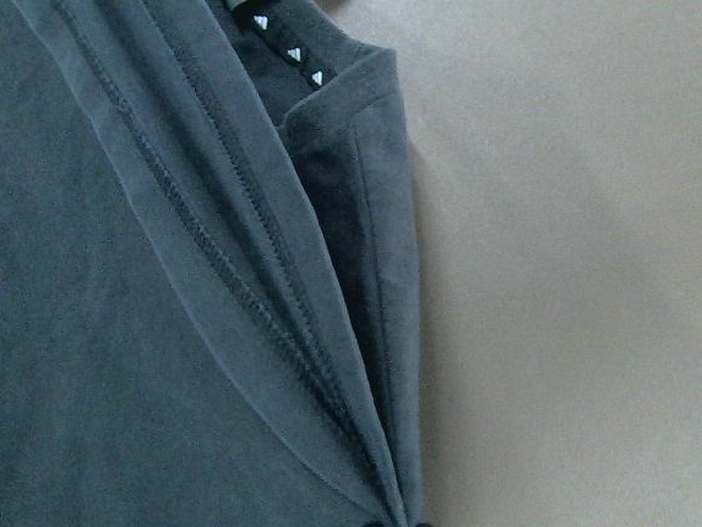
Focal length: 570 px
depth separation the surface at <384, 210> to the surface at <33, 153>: 5.2 centimeters
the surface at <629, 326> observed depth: 20.8 centimeters
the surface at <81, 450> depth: 23.3 centimeters
